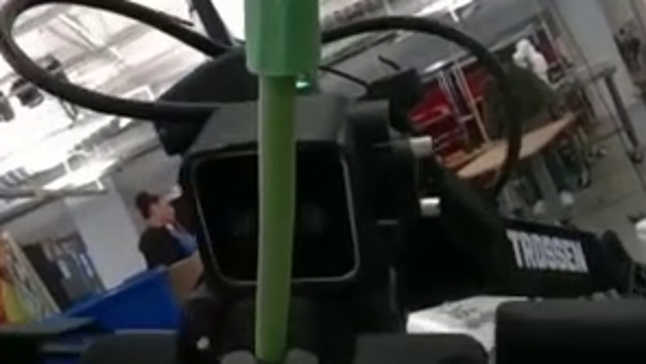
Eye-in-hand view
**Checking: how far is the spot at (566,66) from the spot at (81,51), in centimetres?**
It comes to 324.5 centimetres.

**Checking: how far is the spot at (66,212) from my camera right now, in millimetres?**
That's 4659 millimetres.

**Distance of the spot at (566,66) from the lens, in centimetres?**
It's roughly 518.3 centimetres from the lens.

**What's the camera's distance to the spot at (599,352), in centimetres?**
Its depth is about 17.7 centimetres.

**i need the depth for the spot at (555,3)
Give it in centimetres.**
Somewhere near 517.1 centimetres.

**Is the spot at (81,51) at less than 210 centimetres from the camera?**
nope

